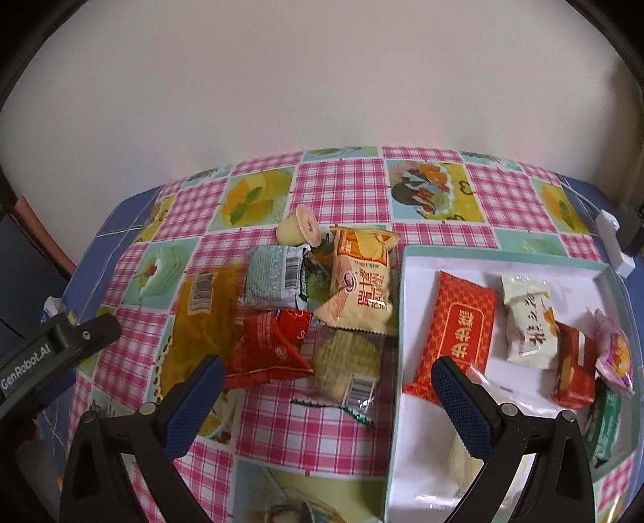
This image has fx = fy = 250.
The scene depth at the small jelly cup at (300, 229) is 22.9 cm.
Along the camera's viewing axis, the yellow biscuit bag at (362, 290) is 18.2 cm out.
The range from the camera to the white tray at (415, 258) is 20.7 cm.
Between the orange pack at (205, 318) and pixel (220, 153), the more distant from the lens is pixel (220, 153).
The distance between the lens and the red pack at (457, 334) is 16.8 cm.
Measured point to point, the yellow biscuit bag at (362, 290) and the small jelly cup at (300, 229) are 8.9 cm apart.
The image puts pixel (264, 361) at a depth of 15.2 cm.
